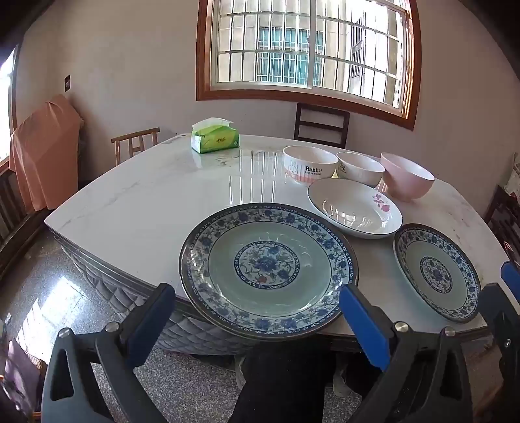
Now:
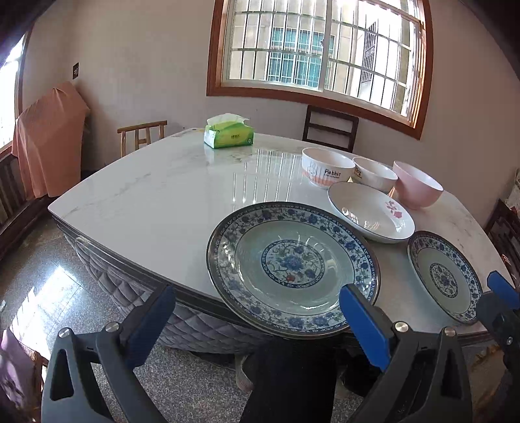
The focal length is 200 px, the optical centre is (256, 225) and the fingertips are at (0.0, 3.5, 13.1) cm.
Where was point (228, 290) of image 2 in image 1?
[197, 292]
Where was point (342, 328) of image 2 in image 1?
[310, 330]
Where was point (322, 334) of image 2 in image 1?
[288, 337]
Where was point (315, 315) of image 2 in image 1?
[284, 317]
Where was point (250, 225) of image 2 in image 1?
[226, 229]
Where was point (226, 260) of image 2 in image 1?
[199, 264]
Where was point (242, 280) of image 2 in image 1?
[213, 282]
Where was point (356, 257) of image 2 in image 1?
[334, 255]
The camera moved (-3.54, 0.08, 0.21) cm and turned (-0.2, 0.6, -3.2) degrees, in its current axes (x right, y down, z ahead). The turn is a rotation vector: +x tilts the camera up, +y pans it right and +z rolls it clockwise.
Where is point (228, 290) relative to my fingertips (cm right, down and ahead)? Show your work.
Same point in image 1: (197, 292)
Lens distortion: too large to triangulate
Depth ≈ 17.3 cm
Right of the camera ≈ -2.6 cm
Down from the camera ≈ 5.9 cm
From the fingertips = (right, down, depth) - fingertips = (-2.6, 5.9, 17.3) - (0.0, 3.5, 13.1) = (-2.6, 2.4, 4.2) cm
Would the fingertips close on that exact spot? no
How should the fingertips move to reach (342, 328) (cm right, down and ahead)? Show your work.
Same point in image 1: (310, 330)
Lens distortion: too large to triangulate
Depth ≈ 14.2 cm
Right of the camera ≈ 7.3 cm
Down from the camera ≈ 8.7 cm
From the fingertips = (right, down, depth) - fingertips = (7.3, 8.7, 14.2) - (0.0, 3.5, 13.1) = (7.3, 5.2, 1.1) cm
Would the fingertips close on that exact spot? no
